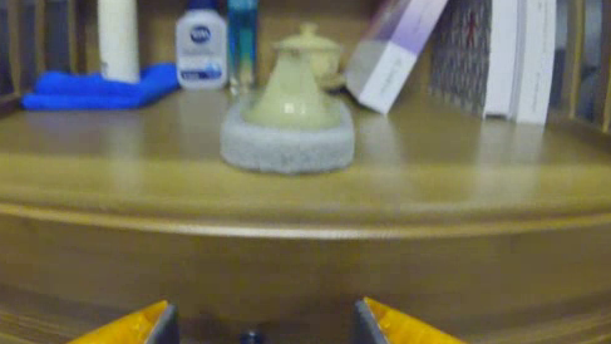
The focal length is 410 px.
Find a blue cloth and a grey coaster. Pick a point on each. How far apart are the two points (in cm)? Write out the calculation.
Blue cloth: pixel (62, 94), depth ~ 36.1 cm
Grey coaster: pixel (279, 151), depth ~ 19.5 cm
Offset across the image ~ 22.1 cm
Depth offset = 36.1 - 19.5 = 16.6 cm
Total distance = sqrt(offset across the image**2 + depth offset**2) = sqrt(22.1**2 + 16.6**2) = 27.6 cm
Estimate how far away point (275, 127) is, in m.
0.198
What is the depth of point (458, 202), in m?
0.164
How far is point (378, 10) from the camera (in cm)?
44.7
